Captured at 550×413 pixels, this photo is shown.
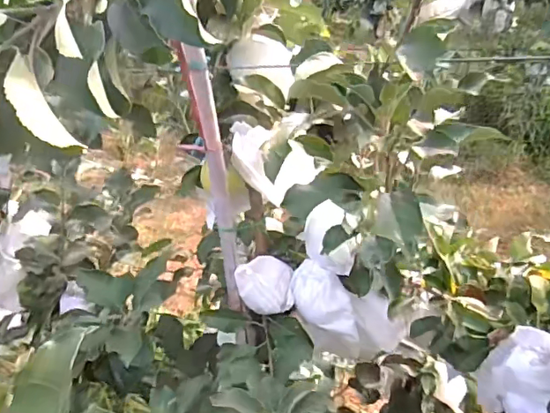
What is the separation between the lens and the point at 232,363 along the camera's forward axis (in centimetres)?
72.3

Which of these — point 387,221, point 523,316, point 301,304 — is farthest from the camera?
point 301,304

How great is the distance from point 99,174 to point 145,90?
0.195m

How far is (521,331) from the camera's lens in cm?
66.4

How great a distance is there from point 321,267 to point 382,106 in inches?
14.28

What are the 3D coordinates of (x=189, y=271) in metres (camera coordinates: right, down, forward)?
(-0.180, 0.135, 1.095)

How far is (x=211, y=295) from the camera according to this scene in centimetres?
119.5

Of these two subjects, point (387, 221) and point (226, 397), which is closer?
point (387, 221)

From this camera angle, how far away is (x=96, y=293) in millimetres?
815

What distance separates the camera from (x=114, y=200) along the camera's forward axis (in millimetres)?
965

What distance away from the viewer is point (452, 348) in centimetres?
72.6

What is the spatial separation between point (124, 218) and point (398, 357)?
617 millimetres

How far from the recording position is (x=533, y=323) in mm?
673

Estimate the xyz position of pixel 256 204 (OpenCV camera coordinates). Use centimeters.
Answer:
(-2.9, -0.4, 85.1)

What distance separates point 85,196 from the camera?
0.972 metres

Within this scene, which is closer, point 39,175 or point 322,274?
point 322,274

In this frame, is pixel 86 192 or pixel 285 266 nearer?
pixel 285 266

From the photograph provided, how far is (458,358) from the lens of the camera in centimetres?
69.4

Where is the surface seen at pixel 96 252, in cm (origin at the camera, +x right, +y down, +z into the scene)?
(-35.8, 9.3, 105.0)

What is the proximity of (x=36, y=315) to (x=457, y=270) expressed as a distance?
0.785 m

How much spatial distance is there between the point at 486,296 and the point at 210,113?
0.481 m

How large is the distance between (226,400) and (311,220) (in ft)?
0.940

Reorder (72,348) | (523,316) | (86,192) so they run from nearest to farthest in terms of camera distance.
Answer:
(72,348) → (523,316) → (86,192)
